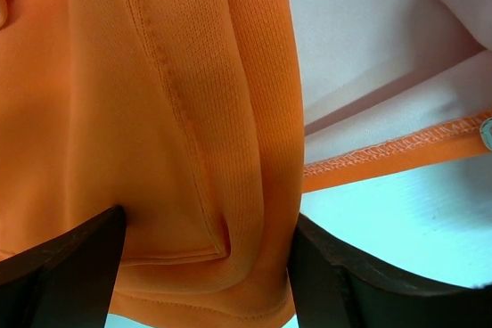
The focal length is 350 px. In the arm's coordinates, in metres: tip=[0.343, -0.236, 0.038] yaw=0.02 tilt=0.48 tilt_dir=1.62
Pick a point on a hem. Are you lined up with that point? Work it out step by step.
Hem: pixel (197, 189)
Spot straight below the gripper: (202, 215)
Offset right in the picture ≈ 0.000 m
Offset up in the picture ≈ 0.025 m
Picture right, in the arm's axes = (cos(yaw), sin(yaw)) = (cos(0.02), sin(0.02)) = (1.000, 0.020)
Picture up, in the arm's axes = (-sin(yaw), cos(yaw)) = (-0.020, 1.000)
Move = offset right · picture right + offset up · picture up = 0.000 · (1.000, 0.020) + 0.025 · (-0.020, 1.000) = (-0.001, 0.025) m
New position = tip + move = (0.343, -0.236) + (-0.001, 0.025) = (0.342, -0.211) m
Length of the move = √((-0.001)² + 0.025²) = 0.025 m
Lined up (within 0.02 m)? 0.025 ≥ 0.02, so no
